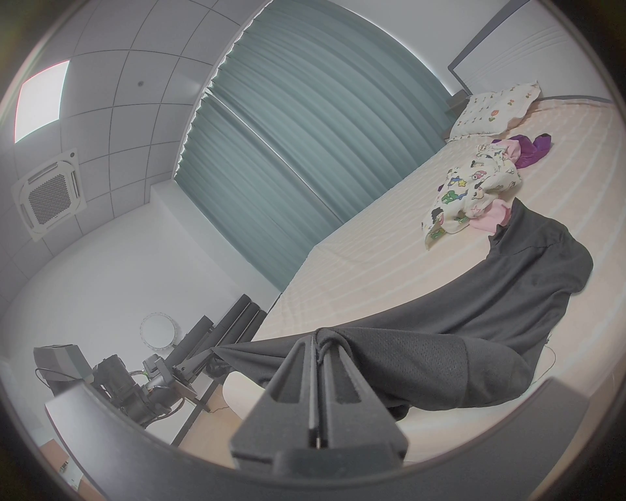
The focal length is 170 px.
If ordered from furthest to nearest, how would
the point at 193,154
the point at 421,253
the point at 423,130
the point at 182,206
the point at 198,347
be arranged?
the point at 182,206, the point at 193,154, the point at 198,347, the point at 423,130, the point at 421,253

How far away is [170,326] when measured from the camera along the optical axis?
67.12 inches

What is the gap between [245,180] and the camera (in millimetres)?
1972

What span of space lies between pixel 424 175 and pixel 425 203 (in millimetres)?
410

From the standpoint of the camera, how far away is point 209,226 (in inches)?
97.68

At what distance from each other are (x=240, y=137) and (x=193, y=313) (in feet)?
7.852

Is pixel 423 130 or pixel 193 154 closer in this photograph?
pixel 423 130

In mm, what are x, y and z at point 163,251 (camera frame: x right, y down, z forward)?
(-2259, 0, 2046)

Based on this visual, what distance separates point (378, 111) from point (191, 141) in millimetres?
2510

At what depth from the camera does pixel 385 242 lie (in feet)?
2.113

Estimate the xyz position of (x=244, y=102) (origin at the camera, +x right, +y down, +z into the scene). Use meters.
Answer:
(-0.779, -1.691, 1.443)

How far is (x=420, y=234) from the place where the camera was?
1.602 feet

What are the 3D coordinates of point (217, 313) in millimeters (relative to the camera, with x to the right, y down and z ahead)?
(-1398, 918, 2196)

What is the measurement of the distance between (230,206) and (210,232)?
0.590 m

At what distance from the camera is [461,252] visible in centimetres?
30.6

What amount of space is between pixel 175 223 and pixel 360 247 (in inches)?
108.88

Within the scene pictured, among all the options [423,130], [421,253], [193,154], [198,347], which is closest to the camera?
[421,253]

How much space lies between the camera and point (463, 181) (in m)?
0.332

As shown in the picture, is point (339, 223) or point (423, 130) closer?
point (423, 130)

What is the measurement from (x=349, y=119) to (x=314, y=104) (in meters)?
0.377

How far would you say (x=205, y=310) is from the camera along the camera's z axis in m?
2.108

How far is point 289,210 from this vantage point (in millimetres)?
2011
